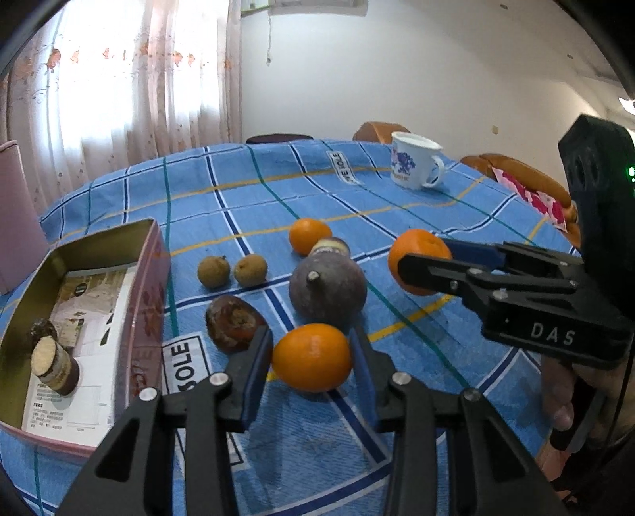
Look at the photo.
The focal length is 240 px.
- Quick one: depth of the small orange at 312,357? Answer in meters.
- Its depth is about 0.101 meters.
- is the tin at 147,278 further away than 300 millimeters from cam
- No
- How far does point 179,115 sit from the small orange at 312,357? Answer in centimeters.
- I get 181.2 centimeters.
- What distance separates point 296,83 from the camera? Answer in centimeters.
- Looks like 189.7 centimeters.
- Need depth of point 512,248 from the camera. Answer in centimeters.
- Approximately 12.7 centimeters.
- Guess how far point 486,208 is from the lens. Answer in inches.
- Maybe 13.3 inches.
